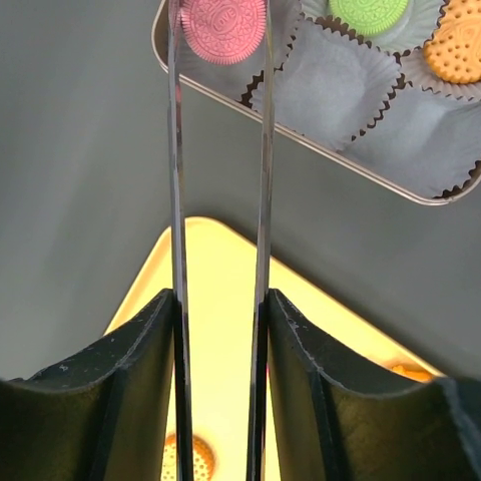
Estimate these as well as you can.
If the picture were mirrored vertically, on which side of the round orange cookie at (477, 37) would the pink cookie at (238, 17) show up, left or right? Left.
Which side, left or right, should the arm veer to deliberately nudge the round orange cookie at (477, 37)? Right.
